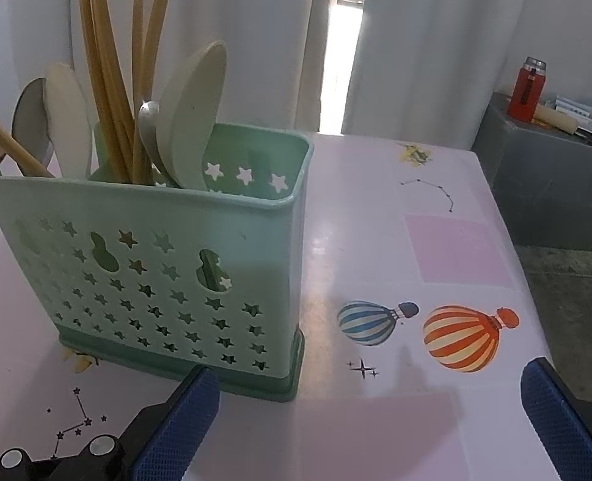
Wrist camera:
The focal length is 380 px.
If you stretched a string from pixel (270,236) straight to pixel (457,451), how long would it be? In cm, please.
~16.8 cm
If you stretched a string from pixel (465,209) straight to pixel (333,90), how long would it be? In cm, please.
~82.0 cm
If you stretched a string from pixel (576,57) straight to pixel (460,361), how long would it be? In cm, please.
~123.6 cm
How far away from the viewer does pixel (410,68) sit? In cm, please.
~97.4 cm
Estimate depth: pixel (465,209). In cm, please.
~38.1 cm
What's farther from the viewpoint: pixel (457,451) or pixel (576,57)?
pixel (576,57)
